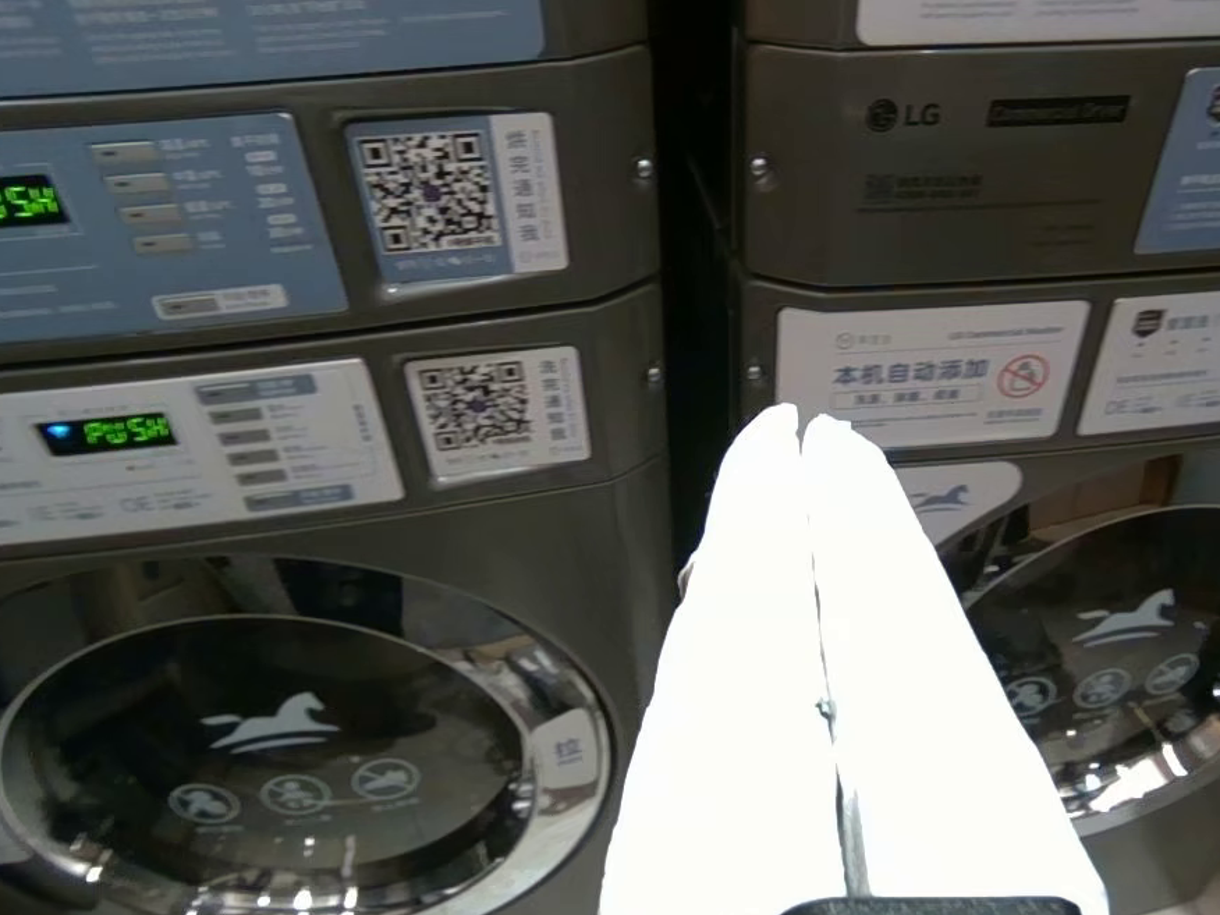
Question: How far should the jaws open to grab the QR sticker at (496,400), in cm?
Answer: about 10.2 centimetres

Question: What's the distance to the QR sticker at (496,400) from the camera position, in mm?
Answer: about 563 millimetres

